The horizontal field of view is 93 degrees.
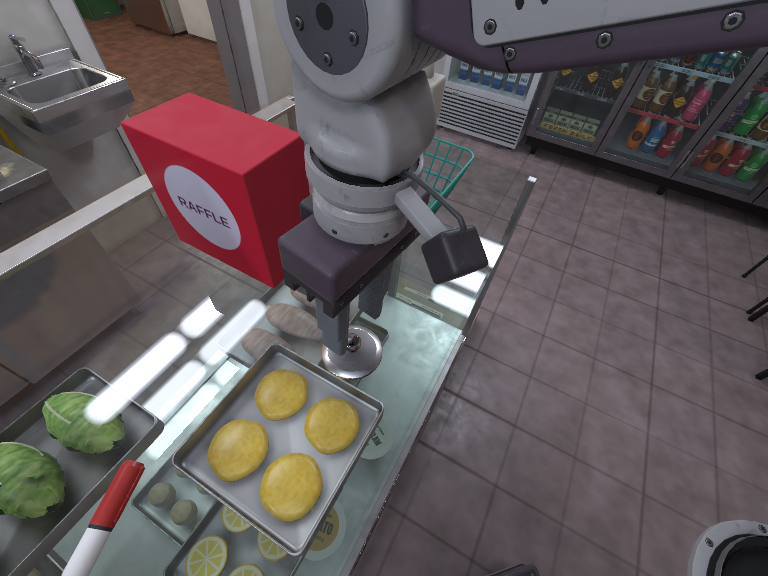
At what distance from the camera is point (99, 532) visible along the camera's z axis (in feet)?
0.906

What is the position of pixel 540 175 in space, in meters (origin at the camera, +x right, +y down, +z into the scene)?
(1.333, -0.958, 3.076)

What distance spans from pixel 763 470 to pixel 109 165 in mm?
3636

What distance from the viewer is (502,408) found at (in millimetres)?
1758

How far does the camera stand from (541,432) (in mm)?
1696

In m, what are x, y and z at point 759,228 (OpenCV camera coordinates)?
(2.905, -0.460, 2.794)

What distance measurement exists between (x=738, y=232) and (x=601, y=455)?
235.0 cm

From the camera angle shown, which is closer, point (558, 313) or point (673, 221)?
point (558, 313)

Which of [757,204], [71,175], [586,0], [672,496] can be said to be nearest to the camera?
[586,0]

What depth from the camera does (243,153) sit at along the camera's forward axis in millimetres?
347

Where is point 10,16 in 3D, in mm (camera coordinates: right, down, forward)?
(-1523, -1107, 1472)

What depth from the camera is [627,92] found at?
257.4 cm

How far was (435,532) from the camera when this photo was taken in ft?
4.665

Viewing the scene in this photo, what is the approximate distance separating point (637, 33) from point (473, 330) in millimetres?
2011

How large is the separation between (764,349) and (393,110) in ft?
9.612

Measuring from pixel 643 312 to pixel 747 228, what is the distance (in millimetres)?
1491

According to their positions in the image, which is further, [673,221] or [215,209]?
[673,221]

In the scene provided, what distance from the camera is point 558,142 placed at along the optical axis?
3.015 metres

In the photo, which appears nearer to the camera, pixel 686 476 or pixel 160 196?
pixel 160 196

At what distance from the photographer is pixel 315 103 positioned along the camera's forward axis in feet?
0.575

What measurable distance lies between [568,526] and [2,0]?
3094 millimetres

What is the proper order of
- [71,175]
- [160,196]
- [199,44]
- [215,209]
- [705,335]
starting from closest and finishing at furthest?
[215,209] → [160,196] → [71,175] → [705,335] → [199,44]

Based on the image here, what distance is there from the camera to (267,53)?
8.761 feet
